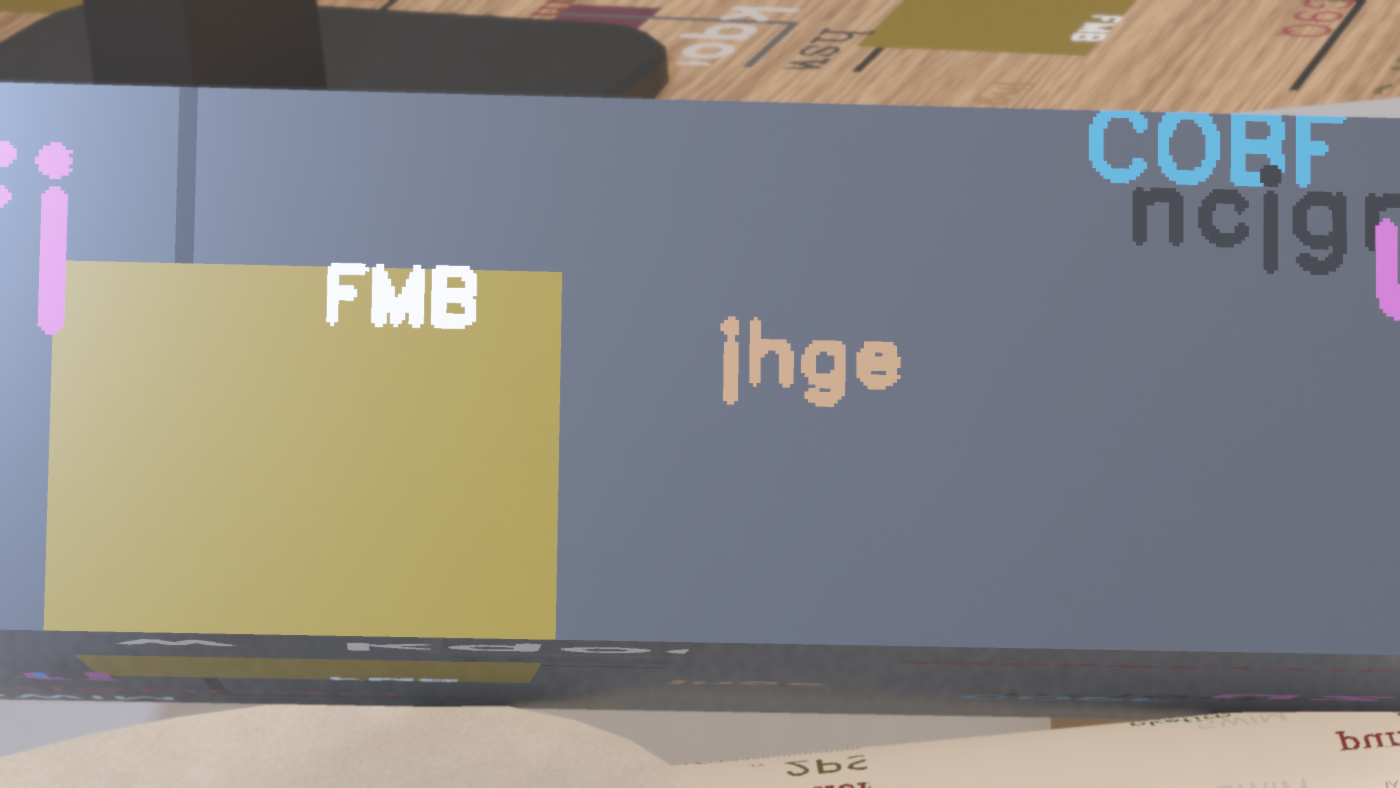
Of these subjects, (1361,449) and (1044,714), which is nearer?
(1361,449)

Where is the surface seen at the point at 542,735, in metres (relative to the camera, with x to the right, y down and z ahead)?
(-0.021, 0.046, 0.630)

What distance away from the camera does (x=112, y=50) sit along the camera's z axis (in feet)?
3.29

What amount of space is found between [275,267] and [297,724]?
0.17m

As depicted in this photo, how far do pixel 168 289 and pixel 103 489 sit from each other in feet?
0.07

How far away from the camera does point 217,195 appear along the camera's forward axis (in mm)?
486

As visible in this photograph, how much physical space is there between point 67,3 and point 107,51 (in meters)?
0.20

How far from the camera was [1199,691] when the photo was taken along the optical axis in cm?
57.2

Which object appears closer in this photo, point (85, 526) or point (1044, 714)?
point (85, 526)

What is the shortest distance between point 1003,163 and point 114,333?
0.310ft

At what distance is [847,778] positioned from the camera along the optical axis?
0.61 m

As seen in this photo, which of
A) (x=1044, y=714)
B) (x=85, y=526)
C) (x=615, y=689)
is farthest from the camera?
(x=1044, y=714)

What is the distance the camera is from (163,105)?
48.6cm

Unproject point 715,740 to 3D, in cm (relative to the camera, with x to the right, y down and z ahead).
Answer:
(0.3, 5.7, 76.6)

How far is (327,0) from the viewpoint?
46.34 inches

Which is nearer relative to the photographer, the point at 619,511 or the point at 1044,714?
the point at 619,511

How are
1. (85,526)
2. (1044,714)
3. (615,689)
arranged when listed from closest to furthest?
(85,526)
(615,689)
(1044,714)

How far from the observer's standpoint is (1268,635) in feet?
1.60

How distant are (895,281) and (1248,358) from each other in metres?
0.04

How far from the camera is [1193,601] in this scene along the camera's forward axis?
0.49m

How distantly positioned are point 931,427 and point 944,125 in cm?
3.2

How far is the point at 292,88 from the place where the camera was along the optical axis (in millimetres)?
1036

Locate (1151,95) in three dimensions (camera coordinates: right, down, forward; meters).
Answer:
(0.102, -0.067, 1.057)
